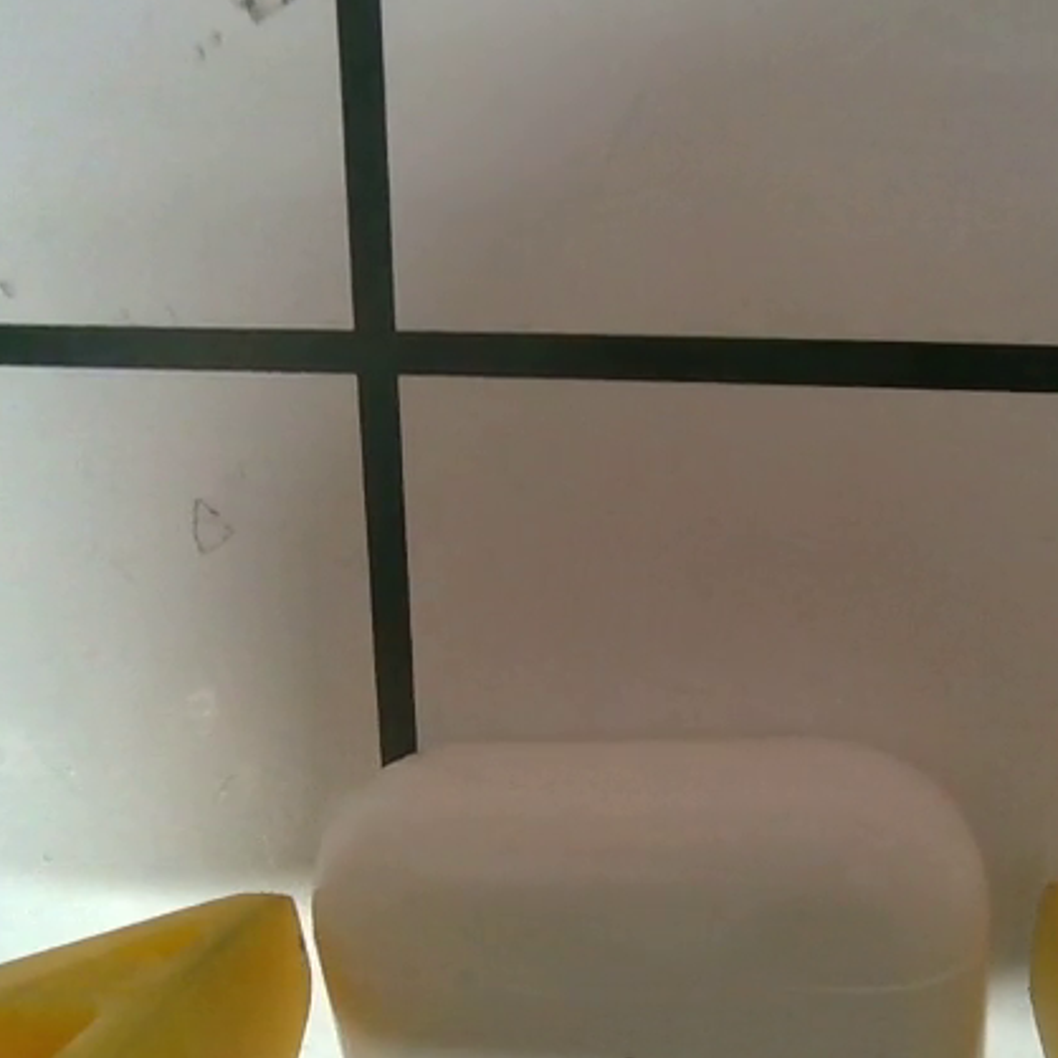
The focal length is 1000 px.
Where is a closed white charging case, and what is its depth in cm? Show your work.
Pixel: (651, 942)
Edges: (320, 954), (988, 954)
Size in the image = 988 - 320 = 668 px
Actual size ≈ 5.8 cm
Depth = focal length * actual size / size in the image = 1000 * 5.8 / 668 = 8.7 cm
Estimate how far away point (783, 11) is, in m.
0.079
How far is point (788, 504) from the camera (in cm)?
8.9
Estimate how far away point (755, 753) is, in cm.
9.4
